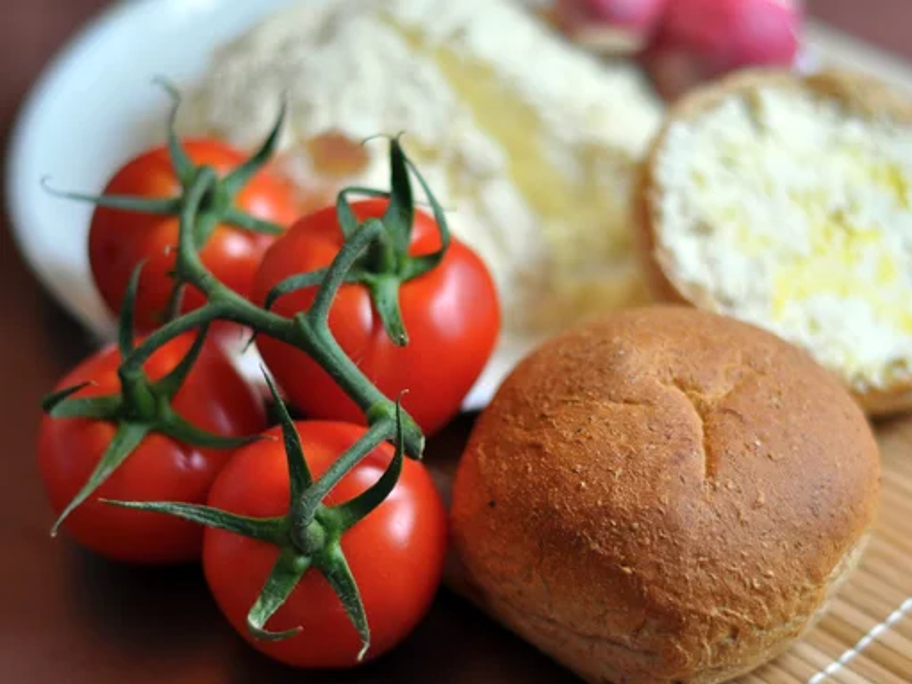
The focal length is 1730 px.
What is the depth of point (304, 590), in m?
0.31
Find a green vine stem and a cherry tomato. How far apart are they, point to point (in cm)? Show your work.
Green vine stem: pixel (306, 334), depth: about 31.4 cm
Cherry tomato: pixel (363, 336), depth: about 33.2 cm
Difference across the image: about 0.9 cm
Depth difference = 33.2 - 31.4 = 1.8 cm
Distance = sqrt(difference across the image^2 + depth difference^2) = sqrt(0.9^2 + 1.8^2) = 2.0 cm
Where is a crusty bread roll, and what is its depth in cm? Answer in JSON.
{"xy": [663, 499], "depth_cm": 31.5}
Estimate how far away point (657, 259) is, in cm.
39.2
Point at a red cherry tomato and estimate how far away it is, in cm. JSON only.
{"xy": [366, 547], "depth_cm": 31.4}
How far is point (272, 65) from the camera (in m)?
0.43
